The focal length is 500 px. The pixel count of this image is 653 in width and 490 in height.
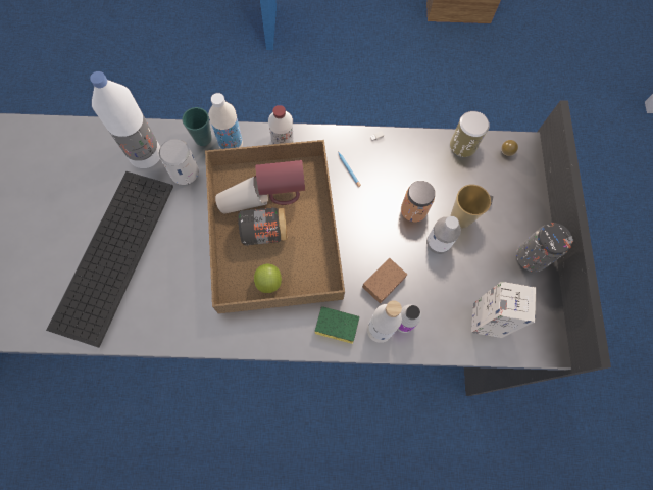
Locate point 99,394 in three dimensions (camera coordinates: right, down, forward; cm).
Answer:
(-88.5, 58.3, 197.0)

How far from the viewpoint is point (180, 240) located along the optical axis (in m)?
1.26

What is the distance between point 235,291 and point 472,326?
0.57m

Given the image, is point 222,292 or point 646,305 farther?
point 646,305

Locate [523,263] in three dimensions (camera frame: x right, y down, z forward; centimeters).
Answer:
(48.2, 4.6, 123.3)

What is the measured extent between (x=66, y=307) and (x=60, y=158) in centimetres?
41.4

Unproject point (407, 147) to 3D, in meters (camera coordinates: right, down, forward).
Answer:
(0.219, -0.263, 1.363)

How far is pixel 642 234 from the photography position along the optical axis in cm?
224.7

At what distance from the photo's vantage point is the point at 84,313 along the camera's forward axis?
1175 mm

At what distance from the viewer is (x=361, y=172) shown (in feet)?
4.38

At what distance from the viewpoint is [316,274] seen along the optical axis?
1234 millimetres

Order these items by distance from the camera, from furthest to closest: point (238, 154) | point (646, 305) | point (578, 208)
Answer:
1. point (646, 305)
2. point (238, 154)
3. point (578, 208)

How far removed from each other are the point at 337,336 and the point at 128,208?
613mm

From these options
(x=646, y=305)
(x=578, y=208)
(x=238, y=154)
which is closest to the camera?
(x=578, y=208)

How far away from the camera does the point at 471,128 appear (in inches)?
49.58

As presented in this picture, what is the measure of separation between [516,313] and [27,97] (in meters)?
2.45

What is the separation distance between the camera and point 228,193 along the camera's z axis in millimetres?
1230

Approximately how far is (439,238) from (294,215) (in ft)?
1.20

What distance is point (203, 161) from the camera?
1336 millimetres

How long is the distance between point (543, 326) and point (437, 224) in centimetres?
35.4

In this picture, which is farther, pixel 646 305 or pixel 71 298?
pixel 646 305

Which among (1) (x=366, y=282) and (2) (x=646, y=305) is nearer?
(1) (x=366, y=282)

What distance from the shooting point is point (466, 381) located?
1989 millimetres
